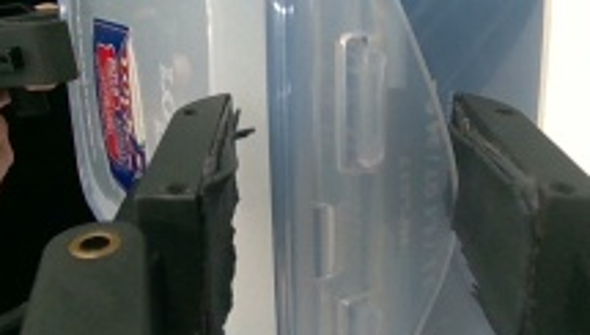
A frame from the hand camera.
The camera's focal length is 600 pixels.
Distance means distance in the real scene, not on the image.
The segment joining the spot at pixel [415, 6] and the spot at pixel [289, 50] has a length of 2.5 centimeters.
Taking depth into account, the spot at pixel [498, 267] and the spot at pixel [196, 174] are 4.3 centimeters apart.
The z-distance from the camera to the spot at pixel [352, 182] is 9.2 centimeters.
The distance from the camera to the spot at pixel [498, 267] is 8.4 centimeters.
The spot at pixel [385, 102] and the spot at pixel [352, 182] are 1.3 centimeters apart.
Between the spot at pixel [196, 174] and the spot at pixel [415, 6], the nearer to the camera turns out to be the spot at pixel [196, 174].
